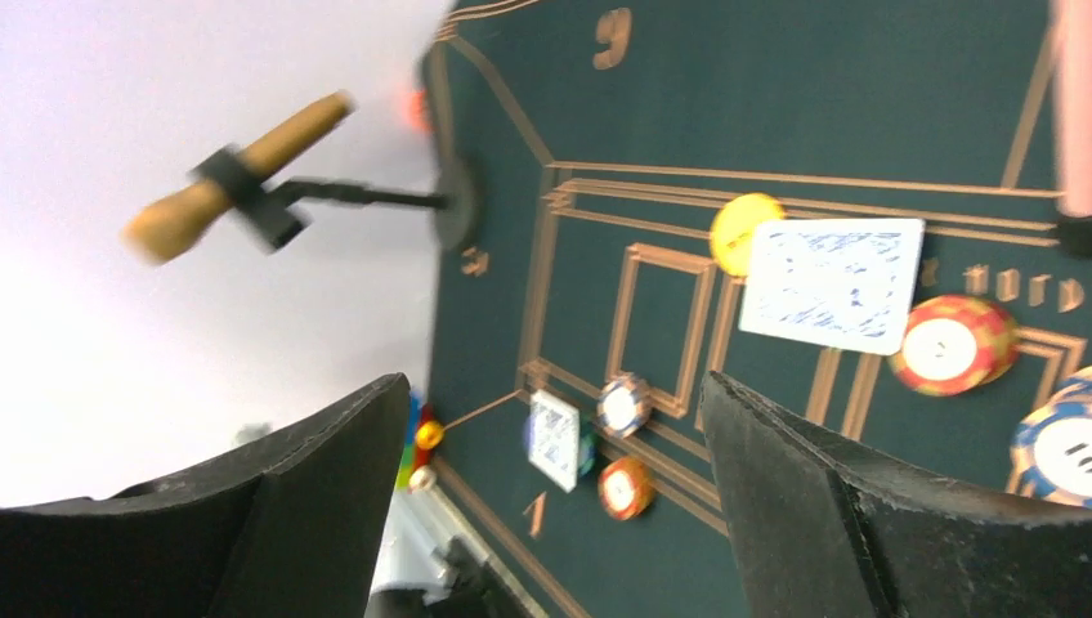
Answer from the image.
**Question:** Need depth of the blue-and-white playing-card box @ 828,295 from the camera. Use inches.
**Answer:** 11.4

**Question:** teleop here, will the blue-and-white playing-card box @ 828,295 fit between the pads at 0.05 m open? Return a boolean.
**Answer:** False

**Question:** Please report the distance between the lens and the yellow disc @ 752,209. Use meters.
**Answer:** 0.332

